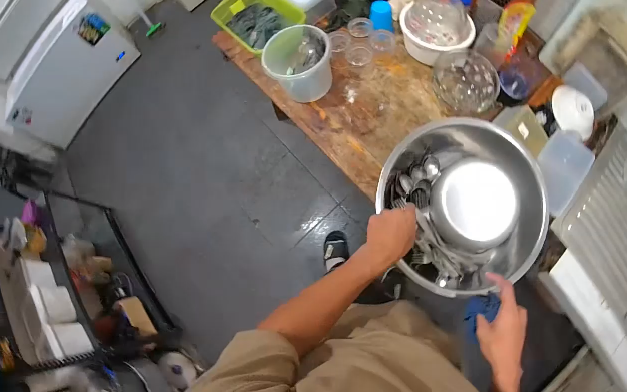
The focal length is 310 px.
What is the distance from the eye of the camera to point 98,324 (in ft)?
3.463

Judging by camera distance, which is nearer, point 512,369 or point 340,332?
point 512,369

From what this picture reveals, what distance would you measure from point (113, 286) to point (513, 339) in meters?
1.809

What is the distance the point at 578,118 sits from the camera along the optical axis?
1.874 ft

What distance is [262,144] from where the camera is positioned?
5.547 feet

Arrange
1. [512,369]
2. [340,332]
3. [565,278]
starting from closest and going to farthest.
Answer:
[512,369] < [340,332] < [565,278]

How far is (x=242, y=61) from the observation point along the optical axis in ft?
3.034

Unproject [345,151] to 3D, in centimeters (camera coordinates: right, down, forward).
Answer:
(8.1, -11.6, 79.9)

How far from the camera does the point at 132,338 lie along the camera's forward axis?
1.158m

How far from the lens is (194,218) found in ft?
5.364

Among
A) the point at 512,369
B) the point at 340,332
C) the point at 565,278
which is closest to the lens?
the point at 512,369

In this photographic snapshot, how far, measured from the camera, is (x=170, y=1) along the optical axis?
2.171 m

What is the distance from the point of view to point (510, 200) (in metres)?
0.561

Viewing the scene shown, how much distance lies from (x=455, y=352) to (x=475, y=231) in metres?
0.254

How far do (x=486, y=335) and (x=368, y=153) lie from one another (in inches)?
21.00

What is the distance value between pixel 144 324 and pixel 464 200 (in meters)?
1.480

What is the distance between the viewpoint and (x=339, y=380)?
0.826ft

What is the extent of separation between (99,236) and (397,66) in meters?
1.978

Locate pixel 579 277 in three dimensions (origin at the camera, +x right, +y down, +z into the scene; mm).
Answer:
(680, 207, 553)

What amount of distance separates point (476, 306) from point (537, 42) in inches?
32.88

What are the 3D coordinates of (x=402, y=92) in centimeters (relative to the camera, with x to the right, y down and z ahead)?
(24.1, -29.2, 80.0)

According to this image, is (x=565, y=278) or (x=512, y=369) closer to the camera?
(x=512, y=369)
